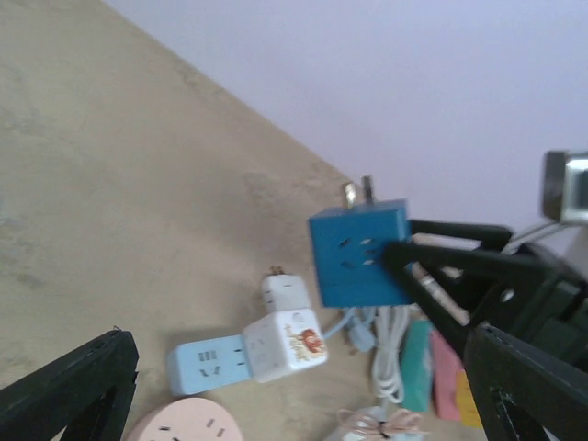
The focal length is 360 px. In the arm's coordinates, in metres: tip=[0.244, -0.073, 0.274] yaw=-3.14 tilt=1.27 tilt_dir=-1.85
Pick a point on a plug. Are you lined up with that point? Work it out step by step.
Plug: pixel (200, 367)
Going straight down, the gripper lands: below the picture
Error right in the picture ≈ 0.088 m
Error up in the picture ≈ 0.076 m
Picture right, in the arm's axes = (cos(yaw), sin(yaw)) = (cos(-3.14), sin(-3.14)) = (-1.000, -0.002)
Picture up, in the arm's axes = (-sin(yaw), cos(yaw)) = (0.002, -1.000)
Move = error right × picture right + error up × picture up = 0.088 × (-1.000, -0.002) + 0.076 × (0.002, -1.000) = (-0.088, -0.076) m
New position = tip + move = (0.244, -0.073) + (-0.088, -0.076) = (0.156, -0.149) m
Distance to move = √((-0.088)² + (-0.076)²) = 0.116 m
Lined up (within 0.02 m)? 0.116 ≥ 0.02, so no
